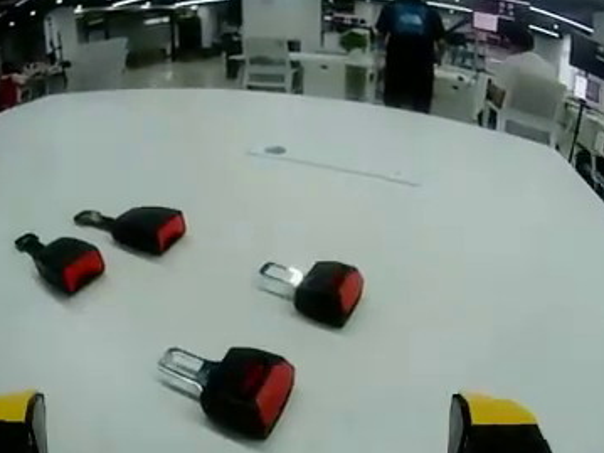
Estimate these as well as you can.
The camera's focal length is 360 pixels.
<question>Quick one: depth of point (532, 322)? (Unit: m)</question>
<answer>Close to 0.28m.</answer>
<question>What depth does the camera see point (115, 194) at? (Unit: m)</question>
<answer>Somewhere near 0.46m.</answer>
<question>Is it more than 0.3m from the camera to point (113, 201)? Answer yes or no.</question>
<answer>yes</answer>
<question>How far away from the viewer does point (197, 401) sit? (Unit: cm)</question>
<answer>It's 20cm away.</answer>
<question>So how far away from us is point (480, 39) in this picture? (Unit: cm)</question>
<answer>Around 294cm.</answer>
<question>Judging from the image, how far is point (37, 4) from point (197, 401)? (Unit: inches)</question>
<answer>My estimate is 261in.</answer>
